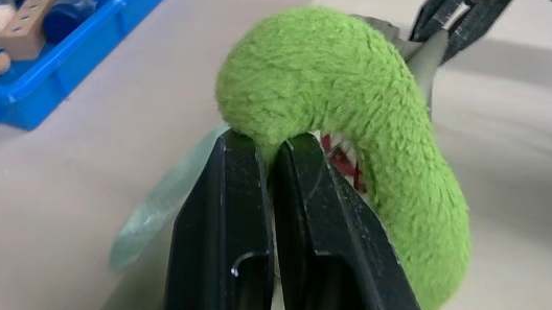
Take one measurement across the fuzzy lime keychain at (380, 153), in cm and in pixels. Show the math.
Real span ~ 7.0 cm
Opposite edges: (251, 29), (469, 238)
Span in pixels = sqrt((469 - 251)**2 + (238 - 29)**2) = 302 px
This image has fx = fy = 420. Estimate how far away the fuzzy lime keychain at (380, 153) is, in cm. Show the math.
Depth = focal length * real span / span in pixels = 420 * 7.0 / 302 = 9.7 cm
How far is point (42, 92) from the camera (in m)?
0.385
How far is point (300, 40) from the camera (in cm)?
9.0
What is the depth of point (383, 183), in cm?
9.2
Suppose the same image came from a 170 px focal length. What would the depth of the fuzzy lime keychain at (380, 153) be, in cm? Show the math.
Depth = focal length * real span / span in pixels = 170 * 7.0 / 302 = 3.9 cm
